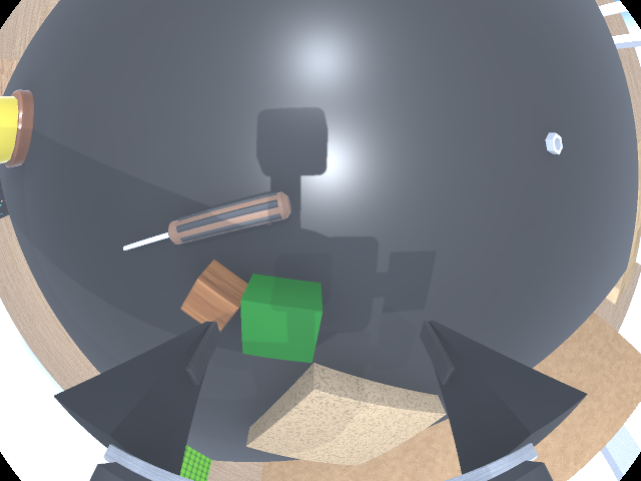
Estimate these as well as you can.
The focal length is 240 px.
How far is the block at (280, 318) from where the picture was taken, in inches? Close to 5.0in.
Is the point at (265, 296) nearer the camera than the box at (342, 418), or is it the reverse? The point at (265, 296) sits closer.
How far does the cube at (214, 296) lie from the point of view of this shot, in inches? That's 4.8in.
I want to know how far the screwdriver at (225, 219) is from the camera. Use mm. That's 123mm.
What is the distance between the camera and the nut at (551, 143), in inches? The depth is 4.6in.
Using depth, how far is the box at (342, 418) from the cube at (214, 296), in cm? 15.5cm
